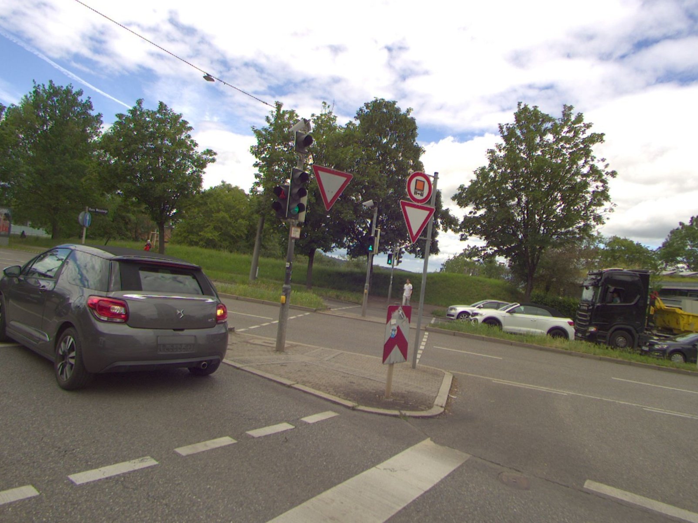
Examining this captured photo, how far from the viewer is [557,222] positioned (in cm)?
2078

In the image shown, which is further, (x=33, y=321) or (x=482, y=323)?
(x=482, y=323)

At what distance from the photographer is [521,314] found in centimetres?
1699

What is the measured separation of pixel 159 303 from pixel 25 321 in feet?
7.30

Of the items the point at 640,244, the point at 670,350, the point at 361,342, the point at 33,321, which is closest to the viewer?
the point at 33,321

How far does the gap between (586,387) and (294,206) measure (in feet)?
25.4

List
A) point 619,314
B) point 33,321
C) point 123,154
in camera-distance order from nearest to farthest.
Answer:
point 33,321, point 619,314, point 123,154

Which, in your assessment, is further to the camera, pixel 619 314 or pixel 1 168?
pixel 1 168

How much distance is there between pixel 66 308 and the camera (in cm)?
473

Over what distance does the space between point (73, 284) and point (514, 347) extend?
13.1m

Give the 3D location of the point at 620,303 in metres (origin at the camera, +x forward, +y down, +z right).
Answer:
(18.93, 1.86, 12.48)

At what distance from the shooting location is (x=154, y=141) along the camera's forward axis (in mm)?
28026

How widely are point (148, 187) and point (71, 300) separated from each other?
75.2 feet

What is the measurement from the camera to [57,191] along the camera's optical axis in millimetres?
38500

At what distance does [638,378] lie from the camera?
1186 cm

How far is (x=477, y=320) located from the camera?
57.0ft

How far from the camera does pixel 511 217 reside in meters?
21.4

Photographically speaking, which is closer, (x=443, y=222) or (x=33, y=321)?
(x=33, y=321)

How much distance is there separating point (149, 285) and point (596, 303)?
1988 cm

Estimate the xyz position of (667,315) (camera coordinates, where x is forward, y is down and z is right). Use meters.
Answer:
(19.38, 2.45, 15.11)

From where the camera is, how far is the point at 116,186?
2585 cm

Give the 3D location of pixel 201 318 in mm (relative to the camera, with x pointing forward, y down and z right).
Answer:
(4711, 589, -1571)

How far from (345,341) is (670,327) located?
57.4 feet
